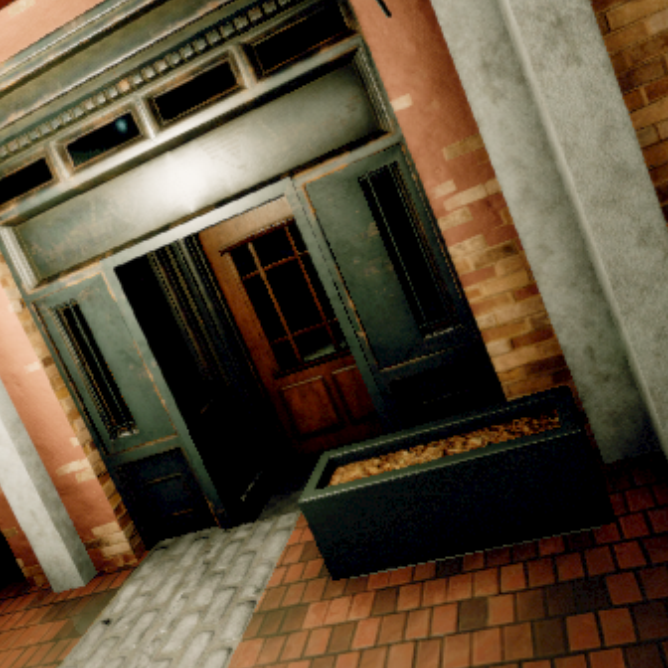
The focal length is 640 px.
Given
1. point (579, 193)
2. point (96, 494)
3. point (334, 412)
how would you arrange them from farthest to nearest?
point (334, 412), point (96, 494), point (579, 193)

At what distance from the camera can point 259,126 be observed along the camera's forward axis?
3.82m

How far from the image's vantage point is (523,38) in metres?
2.64

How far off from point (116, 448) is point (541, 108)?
3708 mm

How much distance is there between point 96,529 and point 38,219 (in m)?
2.32

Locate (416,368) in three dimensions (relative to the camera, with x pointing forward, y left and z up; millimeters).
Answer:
(4003, -510, -196)

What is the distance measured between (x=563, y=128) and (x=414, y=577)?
2.29m

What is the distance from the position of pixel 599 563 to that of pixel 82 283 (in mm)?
3560

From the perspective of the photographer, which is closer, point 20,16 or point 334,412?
point 20,16

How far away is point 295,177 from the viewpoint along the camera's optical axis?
379 centimetres

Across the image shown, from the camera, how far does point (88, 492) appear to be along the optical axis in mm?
4746

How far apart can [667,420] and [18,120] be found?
4.08 m

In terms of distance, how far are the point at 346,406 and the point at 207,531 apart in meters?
1.50

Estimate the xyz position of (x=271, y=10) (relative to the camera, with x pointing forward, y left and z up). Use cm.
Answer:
(345, 36, 184)

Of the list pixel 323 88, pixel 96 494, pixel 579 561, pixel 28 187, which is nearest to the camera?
pixel 579 561

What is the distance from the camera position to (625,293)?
2879 mm

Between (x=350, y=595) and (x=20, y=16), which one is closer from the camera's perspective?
(x=350, y=595)

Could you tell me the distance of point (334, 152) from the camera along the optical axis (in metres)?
3.74

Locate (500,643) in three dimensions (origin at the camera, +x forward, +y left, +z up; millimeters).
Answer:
(2734, -676, -1249)

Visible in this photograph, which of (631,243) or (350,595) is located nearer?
(631,243)

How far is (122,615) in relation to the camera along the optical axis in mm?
4141

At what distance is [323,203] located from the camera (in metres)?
3.85

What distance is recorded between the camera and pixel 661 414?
3.02 m
